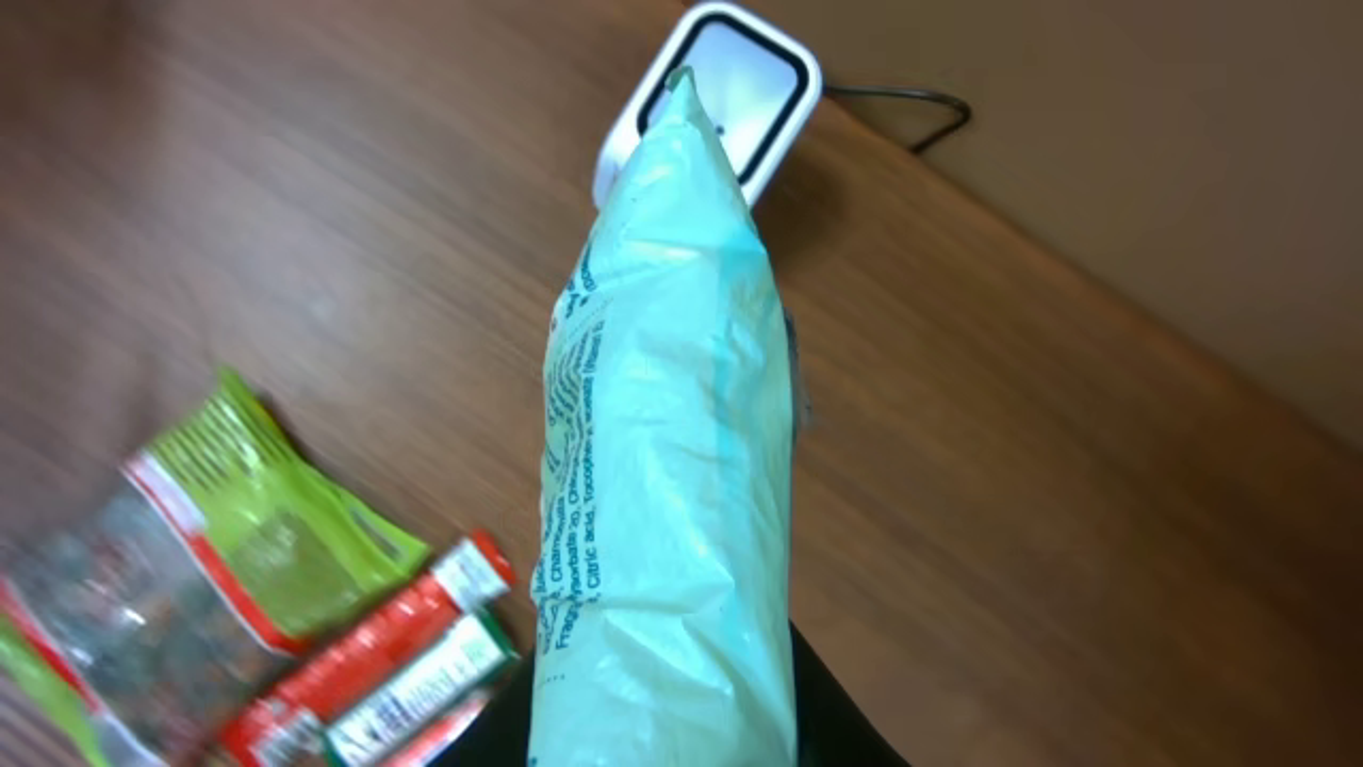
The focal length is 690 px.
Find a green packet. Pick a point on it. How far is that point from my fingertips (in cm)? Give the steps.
Where the fingertips would meet: at (673, 635), depth: about 9.5 cm
Green packet: at (167, 599), depth: about 32.9 cm
Forward = object depth - fingertip depth = 32.9 - 9.5 = 23.4 cm
Right of the fingertips: about -24.4 cm
Down from the fingertips: about 7.0 cm
Total distance = sqrt(forward^2 + right^2 + down^2) = sqrt(23.4^2 + (-24.4)^2 + 7.0^2) = 34.5 cm
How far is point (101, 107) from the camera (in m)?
0.413
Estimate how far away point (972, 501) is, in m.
0.422
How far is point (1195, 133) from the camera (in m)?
0.359
